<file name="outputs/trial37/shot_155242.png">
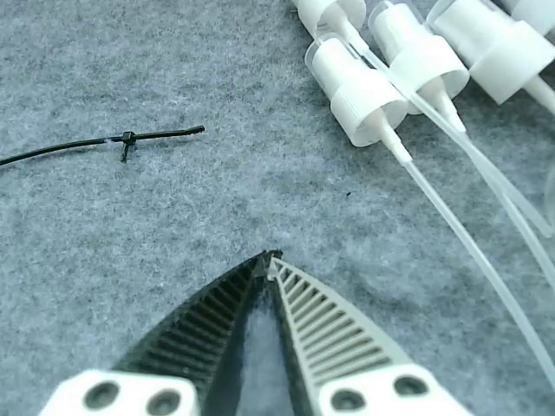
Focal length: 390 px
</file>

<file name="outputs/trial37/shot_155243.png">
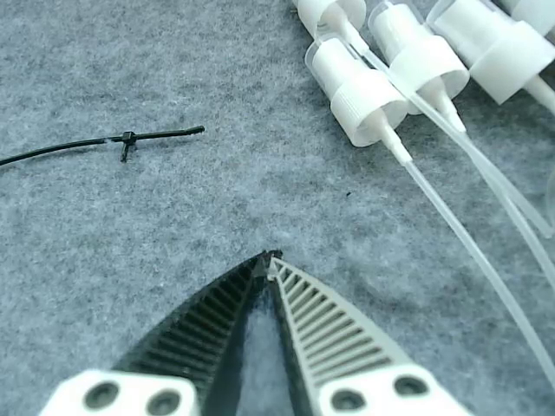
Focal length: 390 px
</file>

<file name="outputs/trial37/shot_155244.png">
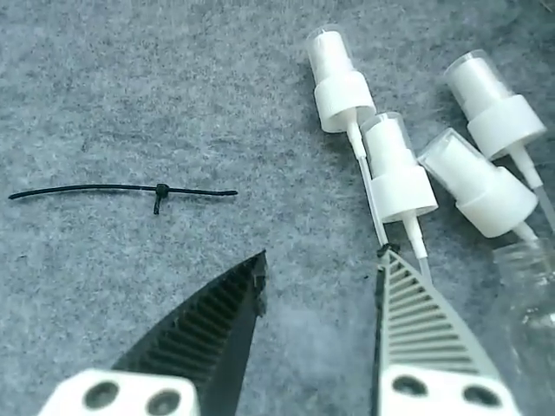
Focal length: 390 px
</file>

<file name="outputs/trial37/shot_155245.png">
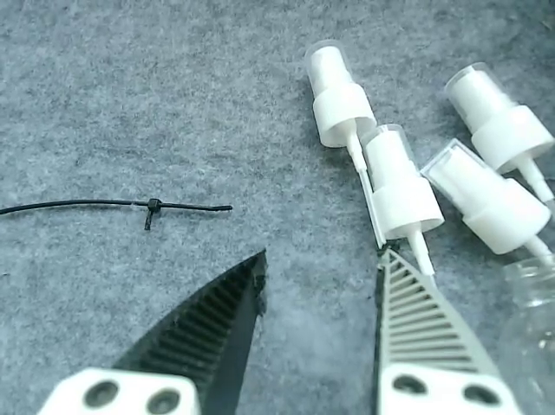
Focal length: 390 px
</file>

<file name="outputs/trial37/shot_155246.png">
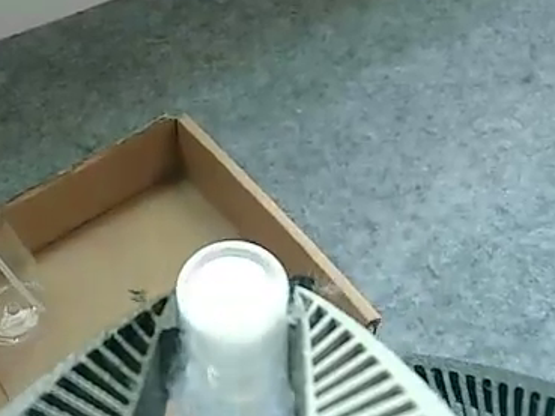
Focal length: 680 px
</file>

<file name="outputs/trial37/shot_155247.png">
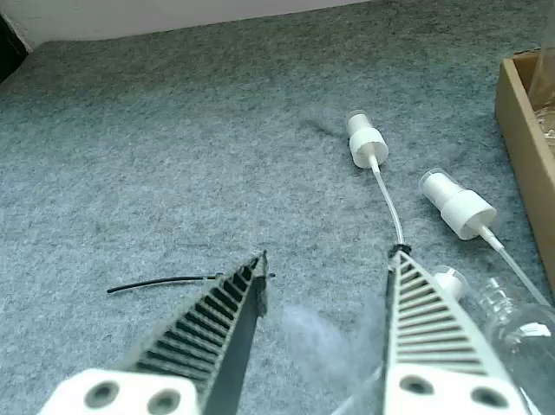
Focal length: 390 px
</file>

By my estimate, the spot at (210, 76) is 37.7 centimetres from the camera.
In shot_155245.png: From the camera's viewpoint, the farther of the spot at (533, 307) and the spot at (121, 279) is the spot at (121, 279).
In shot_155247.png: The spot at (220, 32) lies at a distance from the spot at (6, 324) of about 33.7 centimetres.
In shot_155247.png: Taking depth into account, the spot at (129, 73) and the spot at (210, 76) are 10.3 centimetres apart.
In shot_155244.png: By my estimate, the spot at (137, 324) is 17.3 centimetres from the camera.
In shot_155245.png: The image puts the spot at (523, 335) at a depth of 13.4 centimetres.
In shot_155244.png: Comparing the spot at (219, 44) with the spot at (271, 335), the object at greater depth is the spot at (219, 44).
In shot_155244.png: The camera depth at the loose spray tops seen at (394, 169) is 15.1 centimetres.
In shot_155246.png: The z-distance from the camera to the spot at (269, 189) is 36.4 centimetres.
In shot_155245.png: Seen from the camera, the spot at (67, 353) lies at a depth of 16.2 centimetres.
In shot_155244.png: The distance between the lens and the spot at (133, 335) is 17.2 centimetres.
